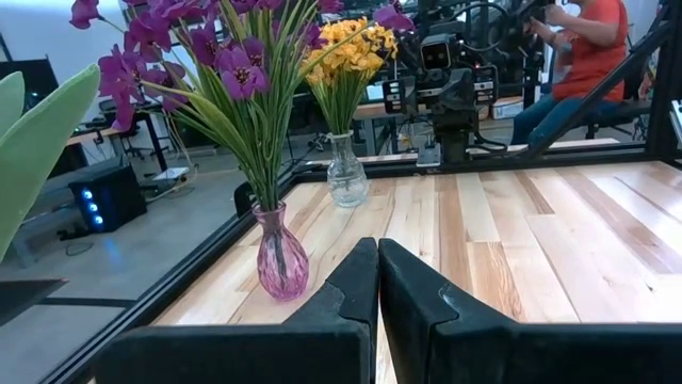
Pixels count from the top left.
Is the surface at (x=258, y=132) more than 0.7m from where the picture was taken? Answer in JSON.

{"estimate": false}

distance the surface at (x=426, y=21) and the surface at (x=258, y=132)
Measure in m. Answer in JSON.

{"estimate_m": 0.485}

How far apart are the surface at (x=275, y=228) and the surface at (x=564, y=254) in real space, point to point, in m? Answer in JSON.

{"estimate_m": 0.340}

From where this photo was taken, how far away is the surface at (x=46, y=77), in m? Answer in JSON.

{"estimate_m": 3.196}

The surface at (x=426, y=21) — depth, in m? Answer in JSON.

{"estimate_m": 0.641}

